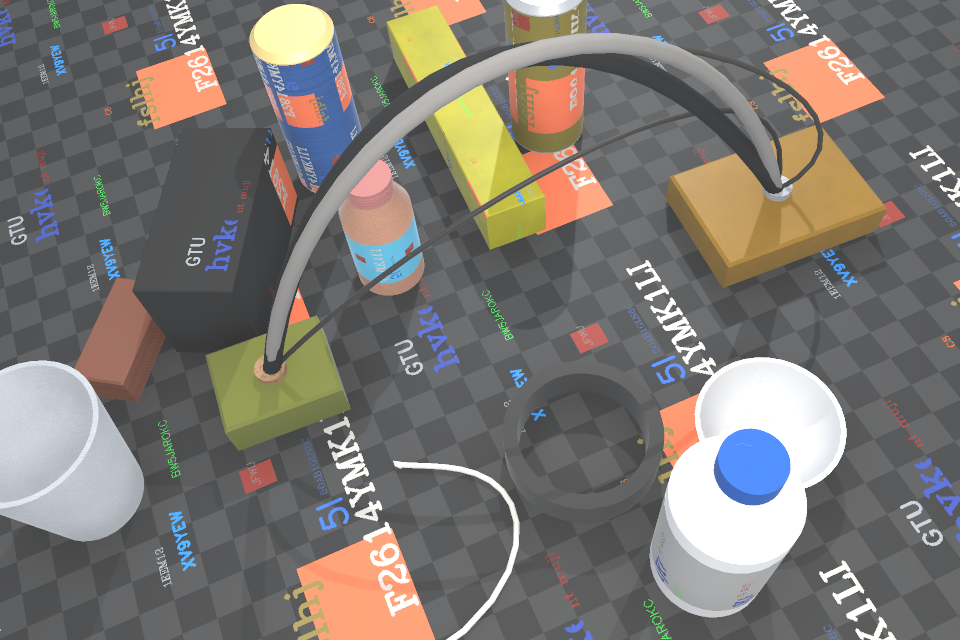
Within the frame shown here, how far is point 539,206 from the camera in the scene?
2.003 ft

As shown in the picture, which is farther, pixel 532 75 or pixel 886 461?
pixel 532 75

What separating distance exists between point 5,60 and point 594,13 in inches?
19.43

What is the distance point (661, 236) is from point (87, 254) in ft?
1.335

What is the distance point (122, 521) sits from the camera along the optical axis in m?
0.542

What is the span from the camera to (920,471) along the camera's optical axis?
20.77 inches

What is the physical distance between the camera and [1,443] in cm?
51.7

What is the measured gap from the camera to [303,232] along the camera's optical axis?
1.432 feet

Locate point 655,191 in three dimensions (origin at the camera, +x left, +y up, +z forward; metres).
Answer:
(-0.124, 0.091, 0.646)

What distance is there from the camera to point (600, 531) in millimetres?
523

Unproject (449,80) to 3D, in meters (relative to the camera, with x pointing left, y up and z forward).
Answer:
(0.013, 0.100, 0.383)

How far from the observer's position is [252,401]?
54.8 cm

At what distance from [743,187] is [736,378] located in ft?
0.457

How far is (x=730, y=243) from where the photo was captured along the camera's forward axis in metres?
0.585

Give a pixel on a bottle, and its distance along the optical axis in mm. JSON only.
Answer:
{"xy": [382, 231], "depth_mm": 559}

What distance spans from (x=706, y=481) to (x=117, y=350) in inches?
14.81

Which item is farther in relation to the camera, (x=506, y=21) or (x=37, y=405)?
(x=506, y=21)
